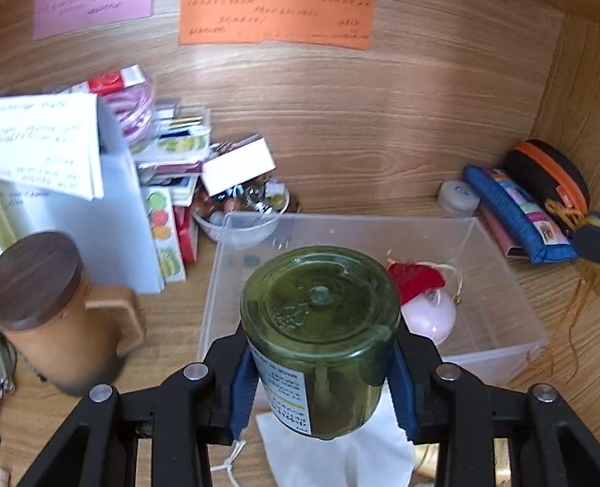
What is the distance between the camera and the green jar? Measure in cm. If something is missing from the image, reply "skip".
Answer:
7.4cm.
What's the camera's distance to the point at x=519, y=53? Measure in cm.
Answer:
33.8cm.
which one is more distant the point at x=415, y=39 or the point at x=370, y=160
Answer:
The point at x=370, y=160.
